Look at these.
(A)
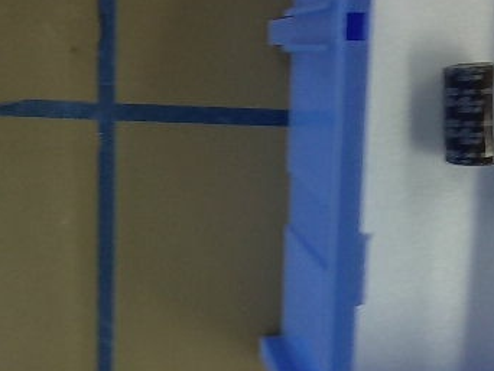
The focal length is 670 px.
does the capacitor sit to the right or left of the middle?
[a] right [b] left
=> [a]
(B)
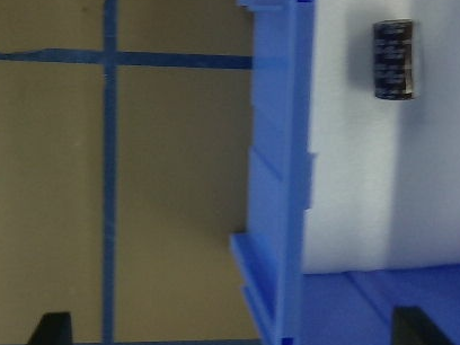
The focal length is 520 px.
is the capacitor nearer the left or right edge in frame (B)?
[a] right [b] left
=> [a]
